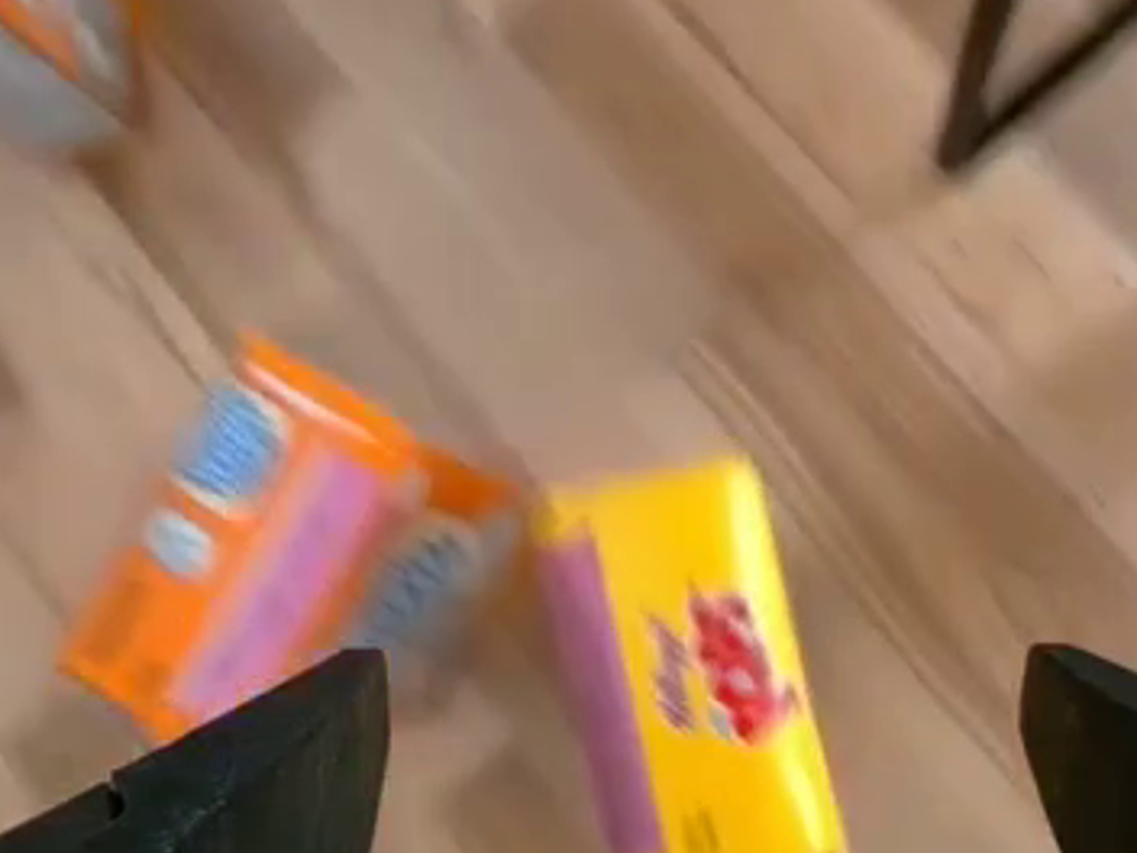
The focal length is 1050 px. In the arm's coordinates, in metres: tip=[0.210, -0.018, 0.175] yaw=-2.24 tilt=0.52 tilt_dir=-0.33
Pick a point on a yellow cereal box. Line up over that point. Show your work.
Yellow cereal box: pixel (657, 550)
Spot straight below the gripper: (757, 670)
Offset right in the image ≈ -0.016 m
Offset up in the image ≈ 0.020 m
Image right, in the arm's axes = (cos(yaw), sin(yaw)) = (cos(-2.24), sin(-2.24)) = (-0.620, -0.784)
Image up, in the arm's axes = (-sin(yaw), cos(yaw)) = (0.784, -0.620)
Move = offset right × image right + offset up × image up = -0.016 × (-0.620, -0.784) + 0.020 × (0.784, -0.620) = (0.026, 0.000) m
New position = tip + move = (0.210, -0.018) + (0.026, 0.000) = (0.236, -0.018) m
Length of the move = √(0.026² + 0.000²) = 0.026 m
Lined up before moving (within 0.02 m)? 0.026 ≥ 0.02, so no
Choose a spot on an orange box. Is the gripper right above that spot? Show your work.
Orange box: pixel (227, 602)
Spot straight below the gripper: (757, 670)
Offset right in the image ≈ -0.093 m
Offset up in the image ≈ 0.012 m
Image right, in the arm's axes = (cos(yaw), sin(yaw)) = (cos(-2.24), sin(-2.24)) = (-0.620, -0.784)
Image up, in the arm's axes = (-sin(yaw), cos(yaw)) = (0.784, -0.620)
Move = offset right × image right + offset up × image up = -0.093 × (-0.620, -0.784) + 0.012 × (0.784, -0.620) = (0.067, 0.065) m
New position = tip + move = (0.210, -0.018) + (0.067, 0.065) = (0.277, 0.047) m
Length of the move = √(0.067² + 0.065²) = 0.093 m
Lined up (within 0.02 m)? 0.093 ≥ 0.02, so no
